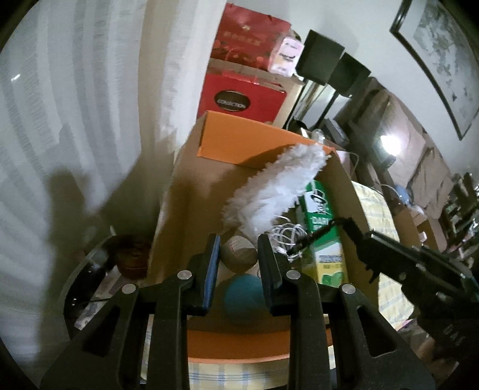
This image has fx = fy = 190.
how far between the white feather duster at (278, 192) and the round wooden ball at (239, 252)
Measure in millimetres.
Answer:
133 millimetres
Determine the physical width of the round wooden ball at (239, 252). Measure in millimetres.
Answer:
22 millimetres
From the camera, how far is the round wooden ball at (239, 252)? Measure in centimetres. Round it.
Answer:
11 centimetres
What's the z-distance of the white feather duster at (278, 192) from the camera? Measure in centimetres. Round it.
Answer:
23 centimetres
